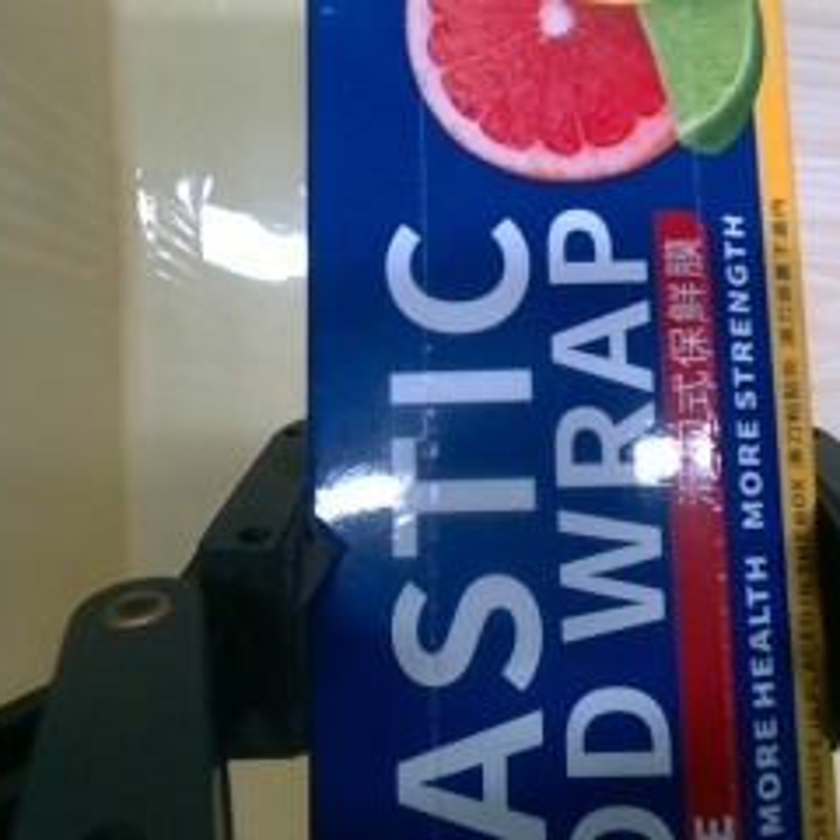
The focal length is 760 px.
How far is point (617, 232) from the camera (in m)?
0.084
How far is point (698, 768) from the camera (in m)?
0.076
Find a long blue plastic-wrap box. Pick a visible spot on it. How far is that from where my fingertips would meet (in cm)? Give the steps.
Where the fingertips would meet: pixel (534, 470), depth ~ 11.4 cm
Long blue plastic-wrap box: pixel (551, 456), depth ~ 8.1 cm
Ahead = object depth - fingertip depth = 8.1 - 11.4 = -3.3 cm
Right of the fingertips ~ -0.1 cm
Down from the fingertips ~ -0.4 cm
Straight-line distance = sqrt(ahead**2 + right**2 + down**2) = sqrt((-3.3)**2 + (-0.1)**2 + (-0.4)**2) = 3.3 cm
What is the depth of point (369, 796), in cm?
7.6
